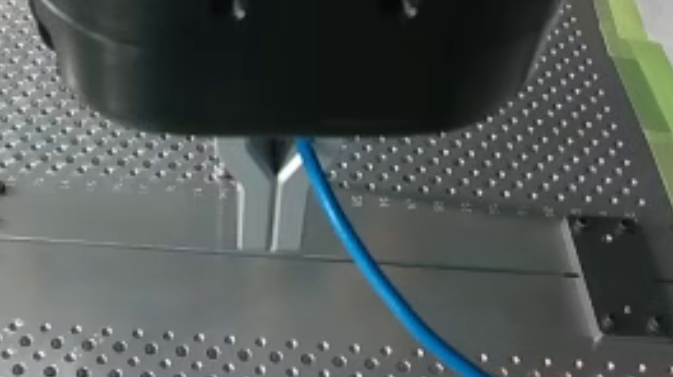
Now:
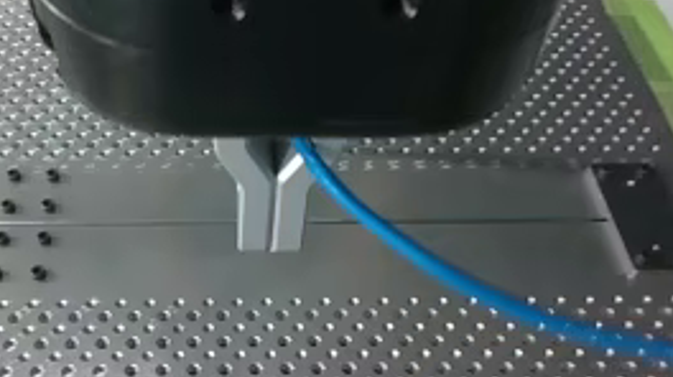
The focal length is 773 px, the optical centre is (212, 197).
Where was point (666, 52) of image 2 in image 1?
[666, 100]
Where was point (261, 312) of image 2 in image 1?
[192, 348]
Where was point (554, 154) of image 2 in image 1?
[530, 201]
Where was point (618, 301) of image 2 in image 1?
[578, 367]
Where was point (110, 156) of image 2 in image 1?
[62, 171]
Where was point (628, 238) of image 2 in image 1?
[597, 297]
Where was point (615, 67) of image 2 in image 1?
[608, 113]
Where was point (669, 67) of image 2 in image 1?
[667, 116]
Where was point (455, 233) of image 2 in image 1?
[411, 278]
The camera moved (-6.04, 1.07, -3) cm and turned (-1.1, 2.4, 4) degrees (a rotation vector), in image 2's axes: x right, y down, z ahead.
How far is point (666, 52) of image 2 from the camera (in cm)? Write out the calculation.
Same point in image 1: (666, 100)
Lens distortion: small
Without the rotation = (666, 100) rotated by (1.1, -2.4, -4) degrees = (617, 58)
Parallax in x = 617 − 666 = -49 px
Pixels from centre = 617 − 212 = 405 px
Depth = (focal length × move right − pixels from centre × move ahead) ÷ parallax = (773 × (-6.04) − 405 × (-3)) ÷ (-49) = (-4668.92 − (-1215)) ÷ (-49) = -3453.92 ÷ (-49) = 70.5 cm
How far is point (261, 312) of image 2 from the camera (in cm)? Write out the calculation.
Same point in image 1: (192, 348)
Lens distortion: small
Without the rotation = (192, 348) rotated by (1.1, -2.4, -4) degrees = (170, 335)
Parallax in x = 170 − 261 = -91 px
Pixels from centre = 170 − 212 = -42 px
Depth = (focal length × move right − pixels from centre × move ahead) ÷ parallax = (773 × (-6.04) − (-42) × (-3)) ÷ (-91) = (-4668.92 − 126) ÷ (-91) = -4794.92 ÷ (-91) = 52.7 cm
